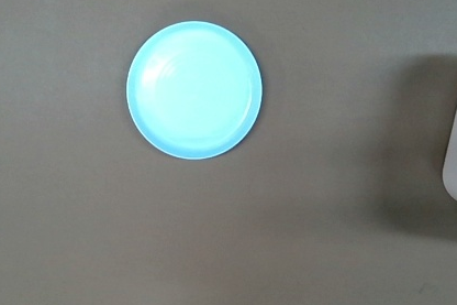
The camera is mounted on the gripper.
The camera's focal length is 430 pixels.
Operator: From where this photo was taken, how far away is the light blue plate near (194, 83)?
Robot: approximately 59 centimeters
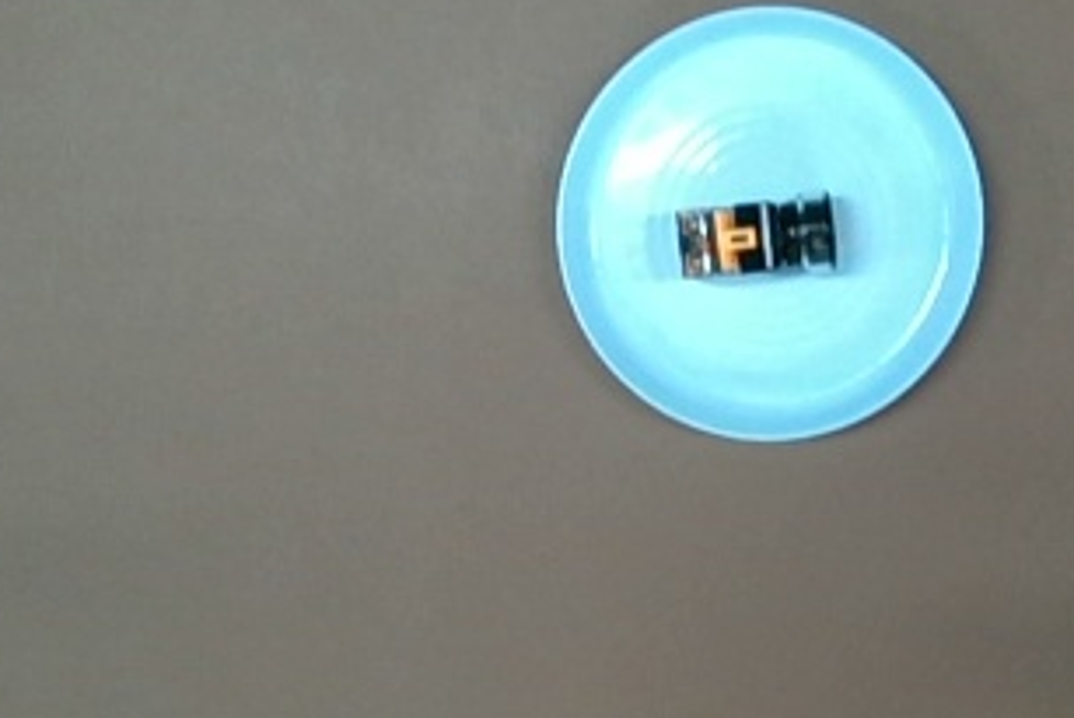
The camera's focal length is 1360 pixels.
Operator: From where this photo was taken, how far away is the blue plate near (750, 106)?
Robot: approximately 59 centimeters
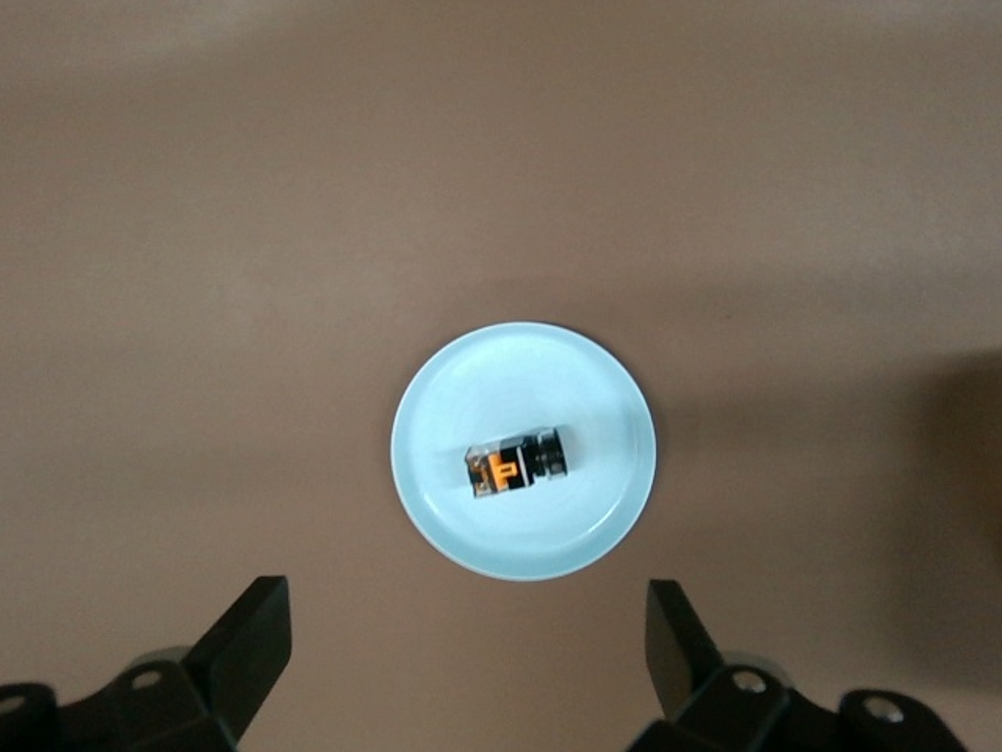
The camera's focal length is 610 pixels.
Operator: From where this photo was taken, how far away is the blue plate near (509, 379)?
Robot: approximately 43 centimeters
